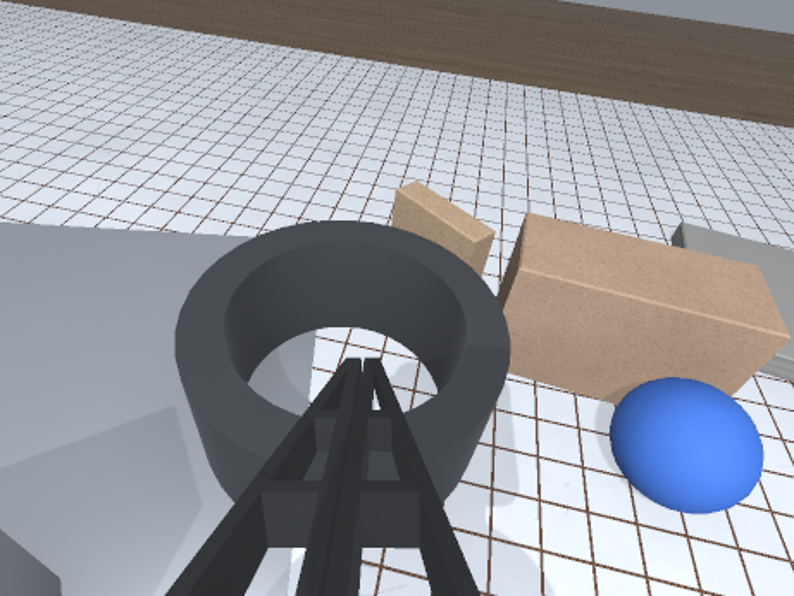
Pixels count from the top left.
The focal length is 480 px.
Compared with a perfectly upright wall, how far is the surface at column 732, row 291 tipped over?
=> 90 deg.
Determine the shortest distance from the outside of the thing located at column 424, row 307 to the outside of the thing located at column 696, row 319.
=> 0.9 centimeters.
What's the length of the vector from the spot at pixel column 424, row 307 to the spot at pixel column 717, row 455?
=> 10.1 centimeters.
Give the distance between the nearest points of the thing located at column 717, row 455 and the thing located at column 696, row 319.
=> 0.5 centimeters.
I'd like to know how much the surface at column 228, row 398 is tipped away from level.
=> 0 deg.
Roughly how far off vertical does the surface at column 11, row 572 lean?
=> 0 deg.
